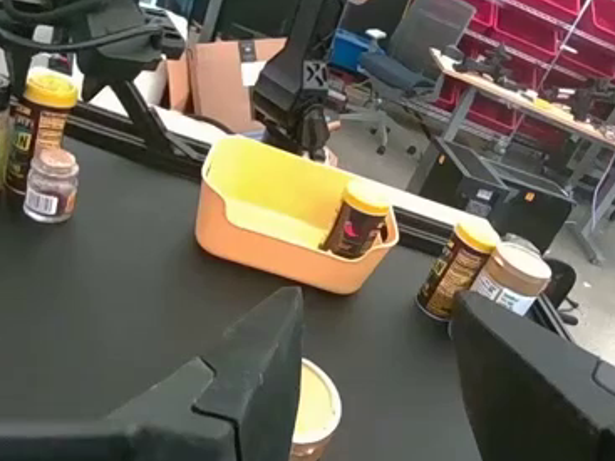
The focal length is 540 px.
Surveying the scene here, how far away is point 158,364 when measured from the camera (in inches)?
16.00

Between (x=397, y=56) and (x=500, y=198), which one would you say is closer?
(x=500, y=198)

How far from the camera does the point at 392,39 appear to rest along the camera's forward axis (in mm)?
3666

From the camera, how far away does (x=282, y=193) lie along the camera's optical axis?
2.118 ft

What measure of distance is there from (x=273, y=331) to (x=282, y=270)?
45.7cm

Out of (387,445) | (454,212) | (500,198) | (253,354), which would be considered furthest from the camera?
(500,198)

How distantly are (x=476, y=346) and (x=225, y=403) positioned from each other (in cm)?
4.7

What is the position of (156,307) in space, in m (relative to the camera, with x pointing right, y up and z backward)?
(-0.125, -0.064, -0.456)

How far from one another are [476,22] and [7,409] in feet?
14.127

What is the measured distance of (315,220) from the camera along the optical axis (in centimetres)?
65.7

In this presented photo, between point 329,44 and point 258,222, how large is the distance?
0.219 meters

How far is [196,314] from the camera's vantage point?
0.466 meters

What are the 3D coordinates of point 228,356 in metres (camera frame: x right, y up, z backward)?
(-0.011, -0.017, -0.074)

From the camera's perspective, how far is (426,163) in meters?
2.624

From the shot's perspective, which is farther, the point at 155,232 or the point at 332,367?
the point at 155,232

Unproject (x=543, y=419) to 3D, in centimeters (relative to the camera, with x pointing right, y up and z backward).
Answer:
(3.1, -2.5, -7.0)

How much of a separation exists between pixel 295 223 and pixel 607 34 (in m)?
4.618

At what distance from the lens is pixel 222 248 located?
0.532 metres

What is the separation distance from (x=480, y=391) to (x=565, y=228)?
405.0cm

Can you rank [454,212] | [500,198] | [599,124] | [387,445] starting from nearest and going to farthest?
[387,445] → [454,212] → [500,198] → [599,124]

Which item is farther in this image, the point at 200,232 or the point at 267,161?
the point at 267,161

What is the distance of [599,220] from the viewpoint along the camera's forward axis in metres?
3.684

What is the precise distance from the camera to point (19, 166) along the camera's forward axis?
1.630ft
